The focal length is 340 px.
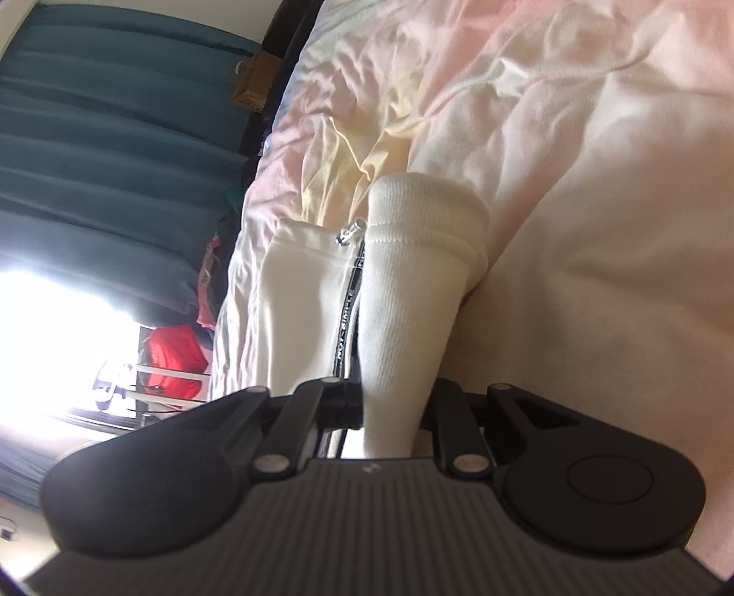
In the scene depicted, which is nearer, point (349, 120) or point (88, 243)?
point (349, 120)

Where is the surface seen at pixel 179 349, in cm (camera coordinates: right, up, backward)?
(-82.6, -27.2, -126.7)

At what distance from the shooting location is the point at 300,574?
1.26 inches

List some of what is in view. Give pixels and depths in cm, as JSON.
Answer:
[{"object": "ribbed cuff", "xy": [427, 206], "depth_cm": 9.7}, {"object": "sweatpants", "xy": [404, 294], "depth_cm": 9.5}]

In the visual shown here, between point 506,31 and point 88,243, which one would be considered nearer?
point 506,31

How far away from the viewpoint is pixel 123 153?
124.5cm

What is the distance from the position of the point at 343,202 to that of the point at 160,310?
150.7cm

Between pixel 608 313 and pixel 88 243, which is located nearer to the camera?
pixel 608 313

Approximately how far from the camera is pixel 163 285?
1.42 meters

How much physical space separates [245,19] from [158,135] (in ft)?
2.47

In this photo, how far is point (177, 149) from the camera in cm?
138.4

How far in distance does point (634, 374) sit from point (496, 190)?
10.9cm

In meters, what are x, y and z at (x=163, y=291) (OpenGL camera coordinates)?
(-1.018, -0.030, -1.426)

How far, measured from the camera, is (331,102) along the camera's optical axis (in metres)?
0.40

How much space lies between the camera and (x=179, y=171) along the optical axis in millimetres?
1413

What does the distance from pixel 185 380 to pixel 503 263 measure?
1.49 meters

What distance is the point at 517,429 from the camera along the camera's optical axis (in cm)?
6.6

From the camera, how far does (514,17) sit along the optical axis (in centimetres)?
15.2
